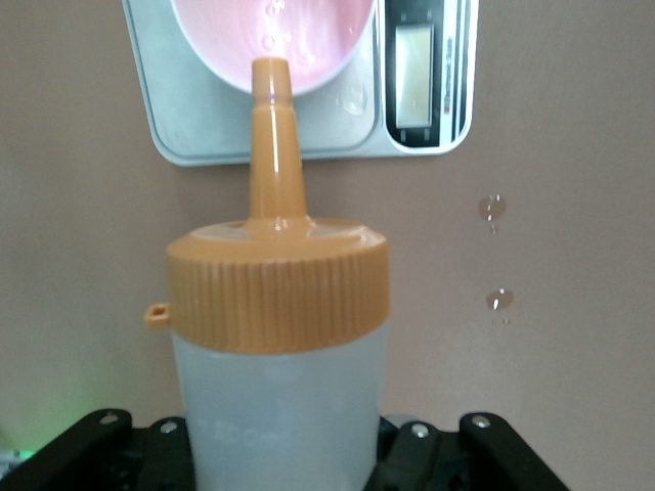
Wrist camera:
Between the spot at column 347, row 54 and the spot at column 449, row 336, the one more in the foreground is the spot at column 347, row 54.
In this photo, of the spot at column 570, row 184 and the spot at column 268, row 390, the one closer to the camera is the spot at column 268, row 390.
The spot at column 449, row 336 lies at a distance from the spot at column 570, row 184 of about 14 cm.
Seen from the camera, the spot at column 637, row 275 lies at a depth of 28 cm.
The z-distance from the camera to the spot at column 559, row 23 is 23 cm.
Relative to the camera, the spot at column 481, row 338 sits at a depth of 31 cm.
